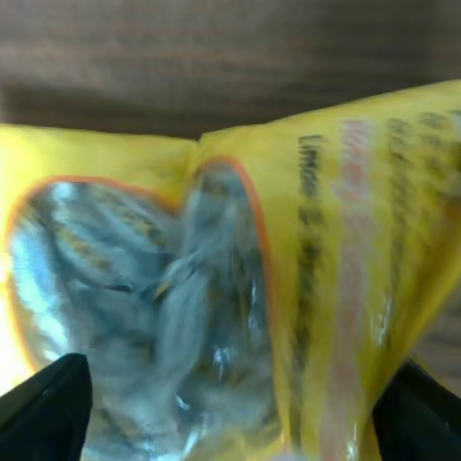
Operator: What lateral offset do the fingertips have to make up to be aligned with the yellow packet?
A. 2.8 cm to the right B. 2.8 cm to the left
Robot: A. 2.8 cm to the right
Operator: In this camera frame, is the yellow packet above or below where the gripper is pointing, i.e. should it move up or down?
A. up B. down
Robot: A. up
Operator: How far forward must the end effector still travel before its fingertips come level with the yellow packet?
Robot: 1.0 cm
